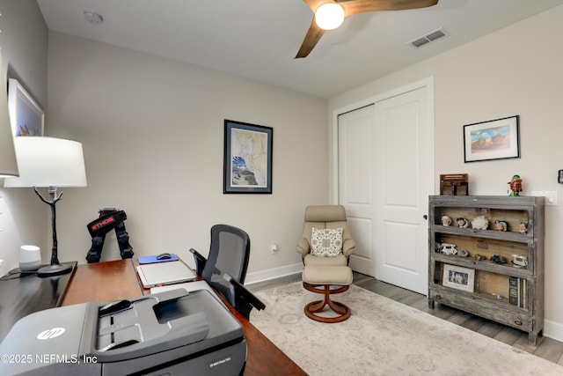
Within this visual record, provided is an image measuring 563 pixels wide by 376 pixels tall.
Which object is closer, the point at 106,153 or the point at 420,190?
the point at 106,153

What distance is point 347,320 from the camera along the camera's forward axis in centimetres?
248

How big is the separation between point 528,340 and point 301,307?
187 centimetres

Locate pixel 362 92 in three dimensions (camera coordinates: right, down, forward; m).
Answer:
(1.16, -1.37, 3.80)

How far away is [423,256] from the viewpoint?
3090 millimetres

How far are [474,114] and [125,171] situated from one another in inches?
142

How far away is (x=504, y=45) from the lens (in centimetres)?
249

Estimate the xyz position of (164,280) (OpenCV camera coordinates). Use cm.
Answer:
(-58, 46, 133)

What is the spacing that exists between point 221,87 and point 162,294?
3.02 meters

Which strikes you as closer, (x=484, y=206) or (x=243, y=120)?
(x=484, y=206)

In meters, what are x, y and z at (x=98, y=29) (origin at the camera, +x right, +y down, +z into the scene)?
(-1.68, -1.46, 2.45)

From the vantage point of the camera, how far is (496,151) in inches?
100

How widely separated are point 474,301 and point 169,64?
3.92 meters

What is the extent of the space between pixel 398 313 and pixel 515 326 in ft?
2.91

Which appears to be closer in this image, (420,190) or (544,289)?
(544,289)

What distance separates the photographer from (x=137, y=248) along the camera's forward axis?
9.20ft

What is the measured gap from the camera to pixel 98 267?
173 cm

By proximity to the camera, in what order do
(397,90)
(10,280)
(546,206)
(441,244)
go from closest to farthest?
(10,280) < (546,206) < (441,244) < (397,90)

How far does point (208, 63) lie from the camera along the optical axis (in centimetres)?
315

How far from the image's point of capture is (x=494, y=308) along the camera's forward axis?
2.31 m

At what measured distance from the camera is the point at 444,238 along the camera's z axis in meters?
2.88

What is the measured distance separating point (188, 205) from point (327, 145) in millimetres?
2382

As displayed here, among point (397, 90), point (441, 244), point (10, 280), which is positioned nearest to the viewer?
point (10, 280)
